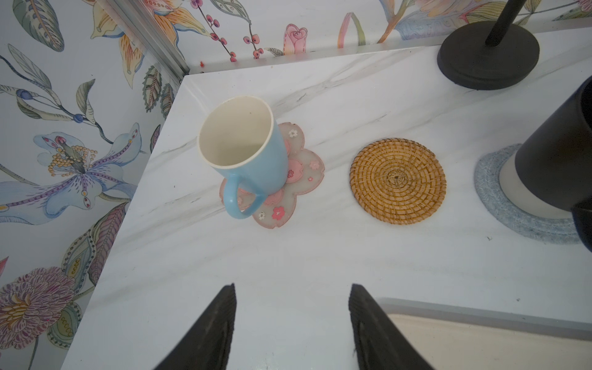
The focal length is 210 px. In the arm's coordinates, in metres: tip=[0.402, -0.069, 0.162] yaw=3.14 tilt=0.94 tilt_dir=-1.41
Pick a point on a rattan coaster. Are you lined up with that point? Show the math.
Rattan coaster: at (397, 181)
Where the gripper would land, going straight down: (321, 294)
Offset right in the image ~ 0.101 m
Offset up in the image ~ 0.113 m
Image right, in the arm's axes = (cos(yaw), sin(yaw)) = (cos(3.14), sin(3.14)) = (-1.000, 0.002)
Image up, in the arm's axes = (-sin(yaw), cos(yaw)) = (-0.002, -1.000)
Move = offset right * image right + offset up * image up = 0.101 * (-1.000, 0.002) + 0.113 * (-0.002, -1.000) = (-0.101, -0.113) m
Goal = tip + move = (0.402, -0.069) + (-0.101, -0.113) = (0.301, -0.182) m
Length of the move = sqrt((-0.101)**2 + (-0.113)**2) = 0.152 m
Lined up (within 0.02 m)? 0.152 >= 0.02, so no
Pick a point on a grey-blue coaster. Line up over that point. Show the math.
Grey-blue coaster: at (500, 208)
Where the gripper would land, going straight down: (321, 294)
Offset right in the image ~ 0.193 m
Offset up in the image ~ 0.072 m
Image right, in the arm's axes = (cos(yaw), sin(yaw)) = (cos(3.14), sin(3.14)) = (-1.000, 0.002)
Image up, in the arm's axes = (-sin(yaw), cos(yaw)) = (-0.002, -1.000)
Move = offset right * image right + offset up * image up = 0.193 * (-1.000, 0.002) + 0.072 * (-0.002, -1.000) = (-0.193, -0.072) m
Goal = tip + move = (0.402, -0.069) + (-0.193, -0.072) = (0.209, -0.141) m
Length of the move = sqrt((-0.193)**2 + (-0.072)**2) = 0.206 m
Lined up before moving (within 0.02 m)? 0.206 >= 0.02, so no
